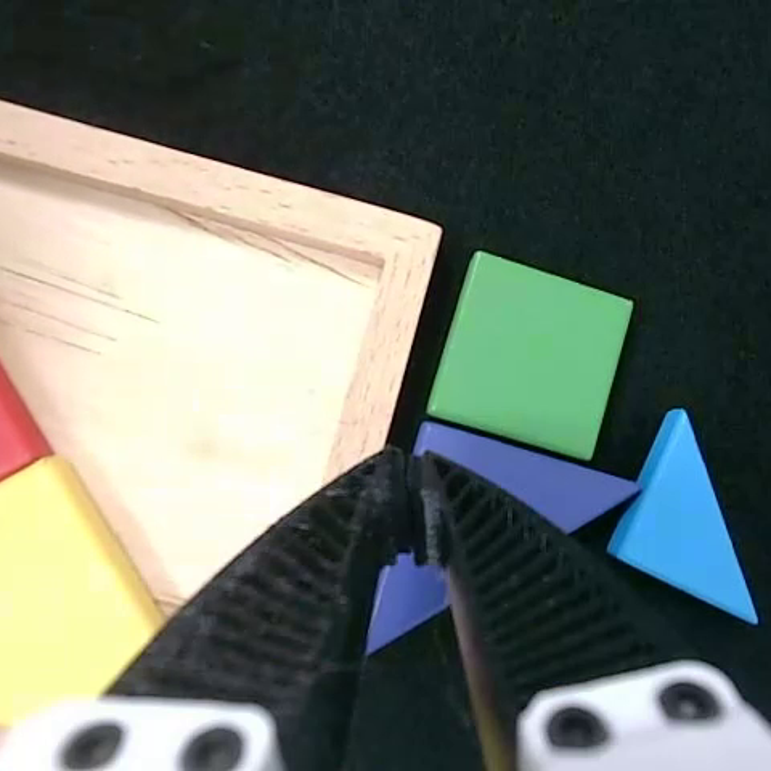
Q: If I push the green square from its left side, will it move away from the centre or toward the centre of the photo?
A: away from the centre
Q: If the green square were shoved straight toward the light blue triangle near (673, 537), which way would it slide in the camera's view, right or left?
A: right
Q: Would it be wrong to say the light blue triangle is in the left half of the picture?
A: yes
